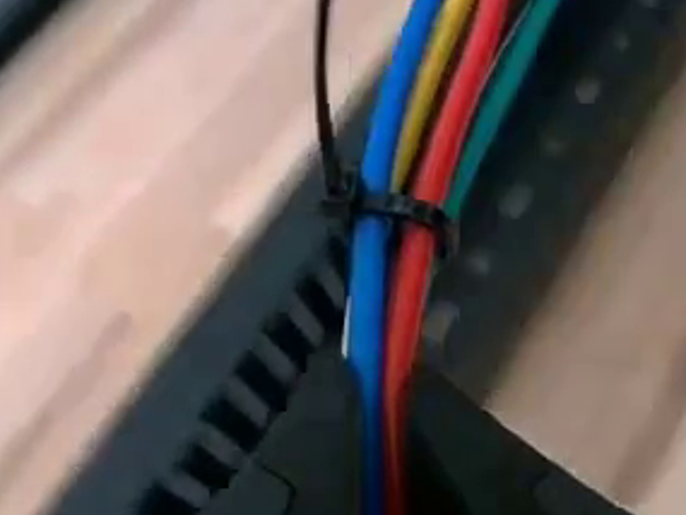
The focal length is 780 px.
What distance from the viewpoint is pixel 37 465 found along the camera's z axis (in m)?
0.26

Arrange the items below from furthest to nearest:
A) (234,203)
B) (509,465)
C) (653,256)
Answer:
1. (234,203)
2. (653,256)
3. (509,465)

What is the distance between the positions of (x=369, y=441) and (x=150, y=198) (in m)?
0.26

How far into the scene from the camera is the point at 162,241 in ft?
1.01

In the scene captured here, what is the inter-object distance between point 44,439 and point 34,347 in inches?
1.67

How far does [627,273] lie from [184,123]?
0.657ft

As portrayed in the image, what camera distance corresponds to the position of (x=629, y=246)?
24.4 cm

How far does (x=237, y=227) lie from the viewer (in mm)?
300

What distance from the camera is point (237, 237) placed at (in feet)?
0.98

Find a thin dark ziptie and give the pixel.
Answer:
[403, 210]

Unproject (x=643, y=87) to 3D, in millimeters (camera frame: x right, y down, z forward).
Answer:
(105, -59, 278)

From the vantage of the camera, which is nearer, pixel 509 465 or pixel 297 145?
pixel 509 465

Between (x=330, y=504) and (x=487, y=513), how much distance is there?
0.01 meters

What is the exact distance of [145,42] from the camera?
0.39 meters

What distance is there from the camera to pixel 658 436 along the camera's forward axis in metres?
0.21

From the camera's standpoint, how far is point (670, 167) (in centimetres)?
25.6

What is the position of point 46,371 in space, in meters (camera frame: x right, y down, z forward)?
(-0.111, 0.043, 0.285)

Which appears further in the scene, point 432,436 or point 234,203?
point 234,203
